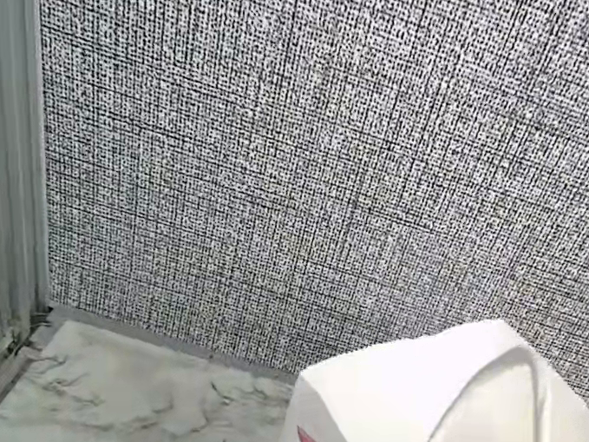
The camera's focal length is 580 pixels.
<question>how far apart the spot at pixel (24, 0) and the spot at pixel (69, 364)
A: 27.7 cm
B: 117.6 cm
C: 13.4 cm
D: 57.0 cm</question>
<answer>A</answer>
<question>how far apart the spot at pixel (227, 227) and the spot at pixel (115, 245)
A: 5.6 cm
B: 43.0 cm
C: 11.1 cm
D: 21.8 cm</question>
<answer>C</answer>
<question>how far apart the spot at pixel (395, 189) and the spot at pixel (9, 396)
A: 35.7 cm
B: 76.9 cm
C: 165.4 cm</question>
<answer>A</answer>
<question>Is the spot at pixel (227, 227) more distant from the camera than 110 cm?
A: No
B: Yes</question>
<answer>A</answer>
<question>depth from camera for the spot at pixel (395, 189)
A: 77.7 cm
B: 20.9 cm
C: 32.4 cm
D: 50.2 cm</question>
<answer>D</answer>
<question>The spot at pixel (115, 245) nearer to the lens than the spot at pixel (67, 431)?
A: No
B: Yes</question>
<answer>A</answer>
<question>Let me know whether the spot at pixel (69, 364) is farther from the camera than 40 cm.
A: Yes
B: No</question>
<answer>A</answer>
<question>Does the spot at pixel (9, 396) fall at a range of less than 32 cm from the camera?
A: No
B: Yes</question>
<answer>A</answer>
